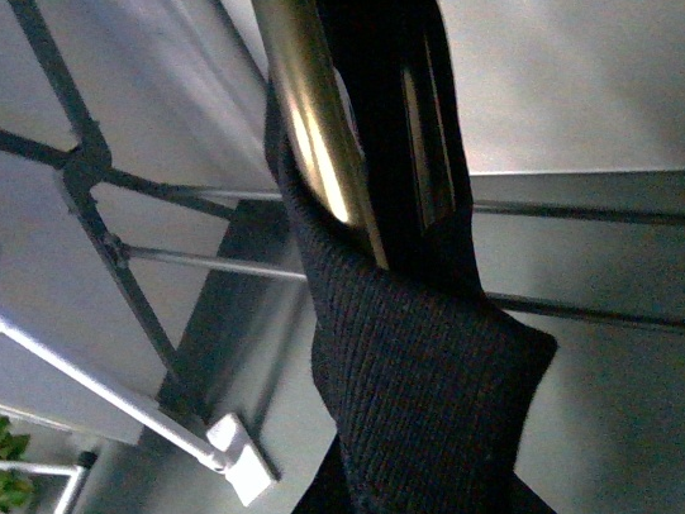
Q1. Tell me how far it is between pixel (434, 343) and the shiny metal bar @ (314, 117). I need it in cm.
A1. 4.0 centimetres.

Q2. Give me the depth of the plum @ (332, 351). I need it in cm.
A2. I can't answer that: there isn't a plum in the photo.

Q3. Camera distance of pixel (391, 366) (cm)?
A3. 6.5 centimetres.

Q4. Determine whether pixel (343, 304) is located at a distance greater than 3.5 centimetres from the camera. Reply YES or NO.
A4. YES.

